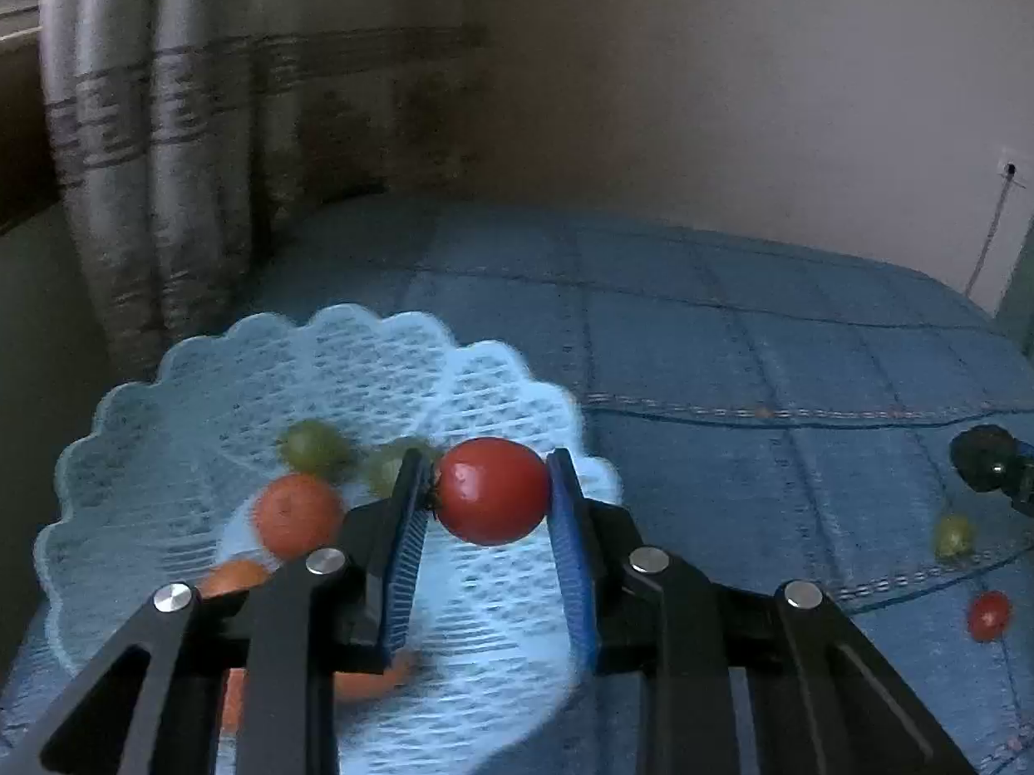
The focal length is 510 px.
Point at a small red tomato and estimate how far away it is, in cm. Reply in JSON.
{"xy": [490, 488], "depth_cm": 10.6}
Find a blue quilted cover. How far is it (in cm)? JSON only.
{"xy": [772, 398], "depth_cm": 29.7}
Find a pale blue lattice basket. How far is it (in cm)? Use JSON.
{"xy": [163, 481], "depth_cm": 19.1}
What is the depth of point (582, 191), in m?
1.152
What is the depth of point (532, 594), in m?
0.168
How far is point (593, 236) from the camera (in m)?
0.471
